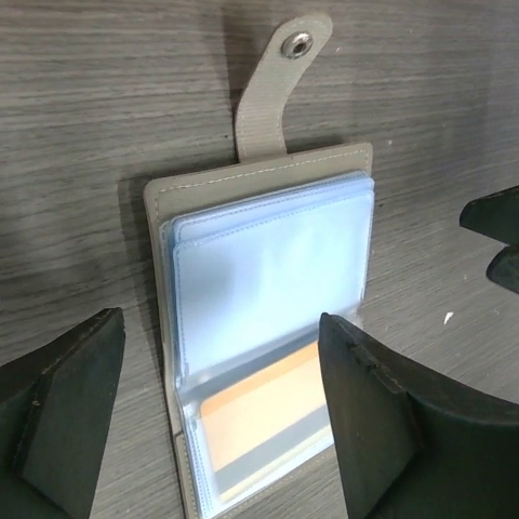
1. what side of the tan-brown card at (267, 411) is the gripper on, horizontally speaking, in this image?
left
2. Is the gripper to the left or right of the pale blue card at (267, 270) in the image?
left
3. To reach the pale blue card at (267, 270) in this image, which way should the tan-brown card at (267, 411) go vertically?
up
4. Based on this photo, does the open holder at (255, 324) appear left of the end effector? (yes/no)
no
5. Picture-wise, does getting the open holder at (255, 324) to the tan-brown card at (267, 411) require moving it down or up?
down
